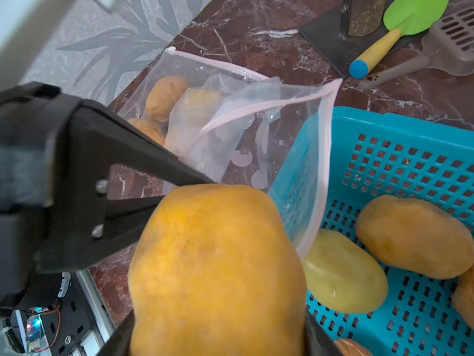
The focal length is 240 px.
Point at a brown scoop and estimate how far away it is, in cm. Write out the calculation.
Location: (471, 41)
Edge pixels: (435, 22), (454, 75)
Apparent span = sqrt((454 - 435)^2 + (75 - 22)^2) = 56 px
Actual span: about 7.6 cm
Distance = focal length * actual span / apparent span = 240 * 7.6 / 56 = 32.6 cm
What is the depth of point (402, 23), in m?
0.361
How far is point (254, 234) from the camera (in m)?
0.079
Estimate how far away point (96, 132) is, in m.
0.092
